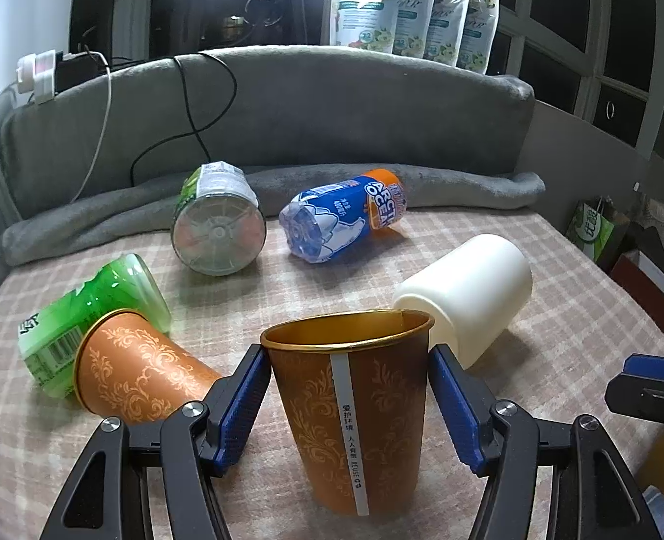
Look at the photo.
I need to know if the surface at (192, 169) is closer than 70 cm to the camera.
yes
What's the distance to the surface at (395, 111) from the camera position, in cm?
The camera is 34.4 cm from the surface at (395, 111).
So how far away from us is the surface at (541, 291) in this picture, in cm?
It's 26.7 cm away.
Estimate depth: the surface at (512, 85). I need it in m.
That's 0.351 m.
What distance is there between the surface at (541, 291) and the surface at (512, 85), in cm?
About 33.5 cm.
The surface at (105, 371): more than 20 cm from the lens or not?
no
